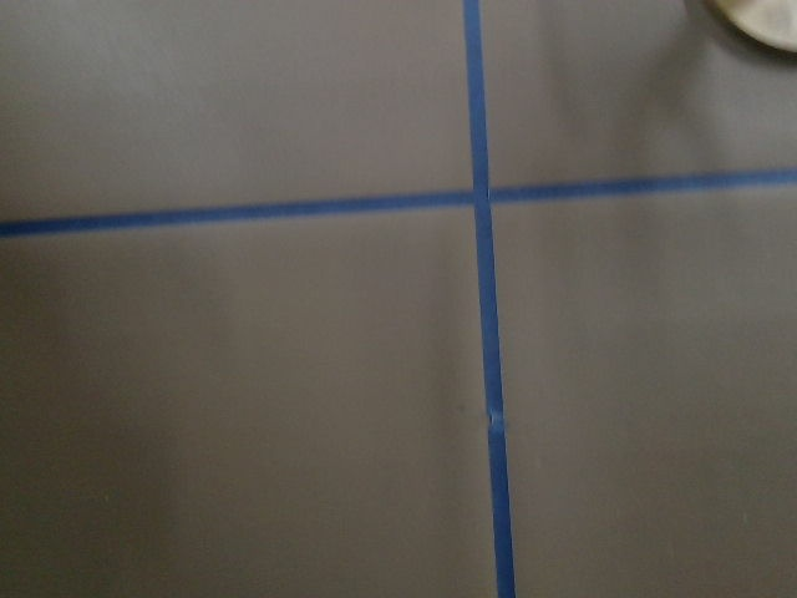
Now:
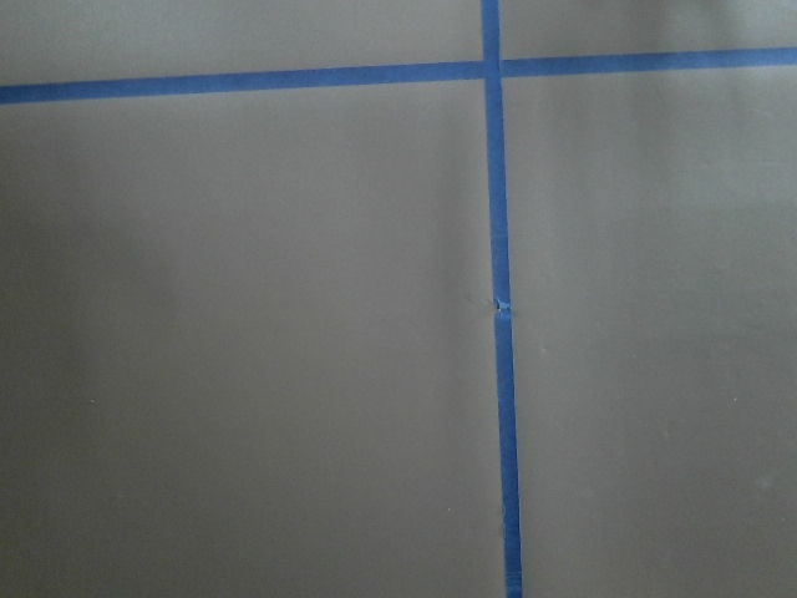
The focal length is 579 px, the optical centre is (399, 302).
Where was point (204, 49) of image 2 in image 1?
[224, 185]
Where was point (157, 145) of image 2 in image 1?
[180, 268]
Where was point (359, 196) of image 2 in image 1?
[358, 313]
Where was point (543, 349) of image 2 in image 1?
[537, 464]
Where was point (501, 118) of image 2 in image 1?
[491, 241]
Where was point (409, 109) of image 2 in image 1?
[404, 233]
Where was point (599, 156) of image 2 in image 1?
[588, 275]
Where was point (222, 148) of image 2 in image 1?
[236, 271]
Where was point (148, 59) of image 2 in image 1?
[177, 194]
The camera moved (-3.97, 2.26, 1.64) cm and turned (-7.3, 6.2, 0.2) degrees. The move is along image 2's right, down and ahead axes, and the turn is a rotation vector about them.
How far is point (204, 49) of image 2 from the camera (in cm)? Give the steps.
Match in image 1: (224, 185)
Lens distortion: small
Without the rotation = (224, 185) rotated by (7.3, -6.2, -0.2) degrees = (145, 100)
Disparity in x = 145 − 204 = -59 px
Pixels from centre = 145 − 399 = -254 px
Depth = (focal length × move right − pixels from centre × move ahead) / disparity = (579 × (-3.97) − (-254) × 1.64) / (-59) = (-2298.63 − (-416.56)) / (-59) = -1882.07 / (-59) = 31.9 cm
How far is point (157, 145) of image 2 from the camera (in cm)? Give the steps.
Match in image 1: (180, 268)
Lens distortion: small
Without the rotation = (180, 268) rotated by (7.3, -6.2, -0.2) degrees = (100, 190)
Disparity in x = 100 − 157 = -57 px
Pixels from centre = 100 − 399 = -299 px
Depth = (focal length × move right − pixels from centre × move ahead) / disparity = (579 × (-3.97) − (-299) × 1.64) / (-57) = (-2298.63 − (-490.36)) / (-57) = -1808.27 / (-57) = 31.7 cm
